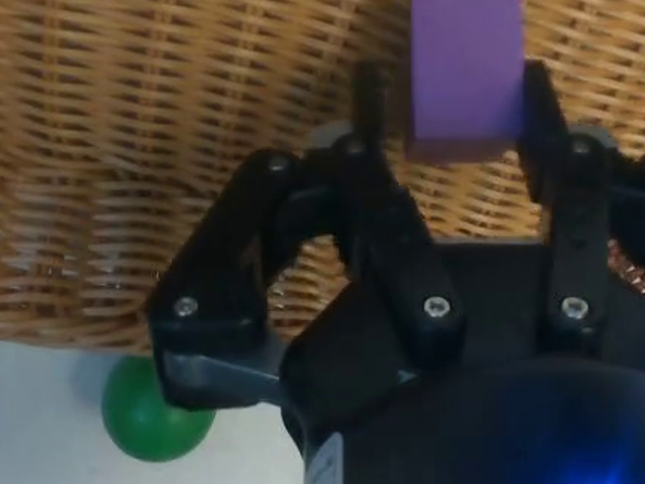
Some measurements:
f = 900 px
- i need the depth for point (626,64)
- 11.6 in
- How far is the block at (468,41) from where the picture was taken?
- 8.8 in
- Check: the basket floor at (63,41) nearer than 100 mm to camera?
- No
